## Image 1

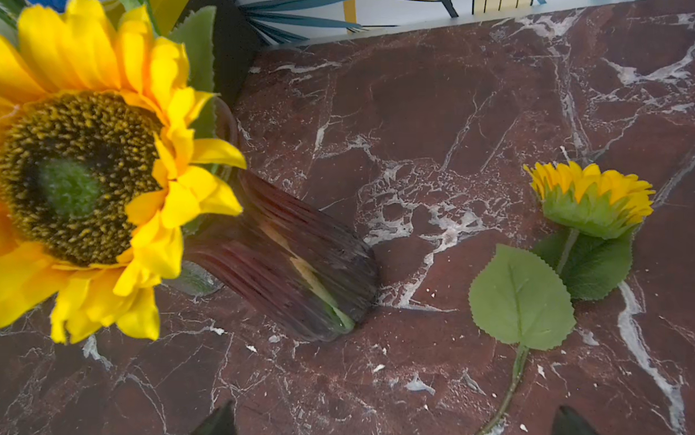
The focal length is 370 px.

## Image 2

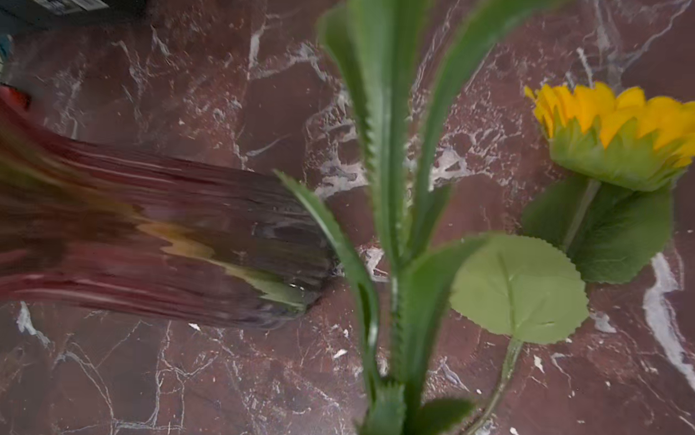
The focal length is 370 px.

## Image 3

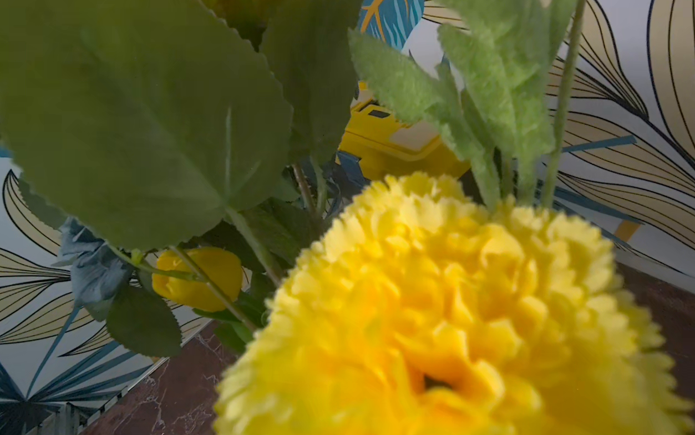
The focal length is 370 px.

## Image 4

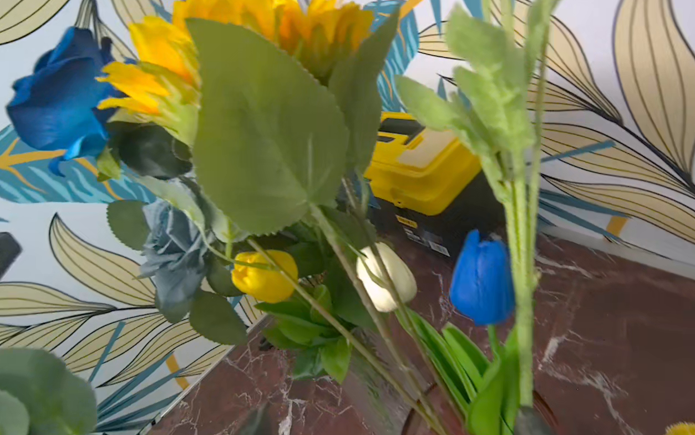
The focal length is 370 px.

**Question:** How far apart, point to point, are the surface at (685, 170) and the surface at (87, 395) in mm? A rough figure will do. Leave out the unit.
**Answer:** 546

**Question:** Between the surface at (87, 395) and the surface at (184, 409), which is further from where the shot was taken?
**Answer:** surface at (184, 409)

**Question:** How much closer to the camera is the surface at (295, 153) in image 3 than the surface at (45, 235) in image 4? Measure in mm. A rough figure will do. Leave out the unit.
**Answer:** 460

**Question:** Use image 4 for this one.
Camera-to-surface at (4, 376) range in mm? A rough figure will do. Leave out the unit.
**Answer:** 145

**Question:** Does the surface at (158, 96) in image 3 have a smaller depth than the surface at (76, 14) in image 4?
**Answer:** yes

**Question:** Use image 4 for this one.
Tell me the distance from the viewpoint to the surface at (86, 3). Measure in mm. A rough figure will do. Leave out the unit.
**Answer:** 580

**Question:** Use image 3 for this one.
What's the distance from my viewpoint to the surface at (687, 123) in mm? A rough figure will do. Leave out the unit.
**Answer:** 325

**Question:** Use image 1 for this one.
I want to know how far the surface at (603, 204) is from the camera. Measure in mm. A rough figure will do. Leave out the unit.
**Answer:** 254

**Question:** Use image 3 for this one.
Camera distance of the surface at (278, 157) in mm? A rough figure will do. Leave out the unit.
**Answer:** 143

